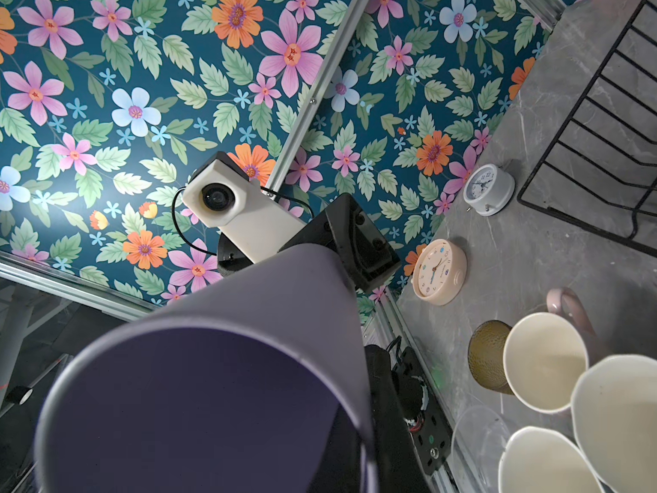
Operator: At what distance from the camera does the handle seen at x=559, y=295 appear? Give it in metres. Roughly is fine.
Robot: 0.29 m
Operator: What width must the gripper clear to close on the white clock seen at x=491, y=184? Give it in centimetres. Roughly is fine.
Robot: 9 cm
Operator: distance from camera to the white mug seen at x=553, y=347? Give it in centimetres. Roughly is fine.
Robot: 30 cm
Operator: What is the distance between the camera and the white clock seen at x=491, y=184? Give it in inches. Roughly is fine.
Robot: 20 in
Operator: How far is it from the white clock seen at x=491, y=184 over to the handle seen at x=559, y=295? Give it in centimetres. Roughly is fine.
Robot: 27 cm
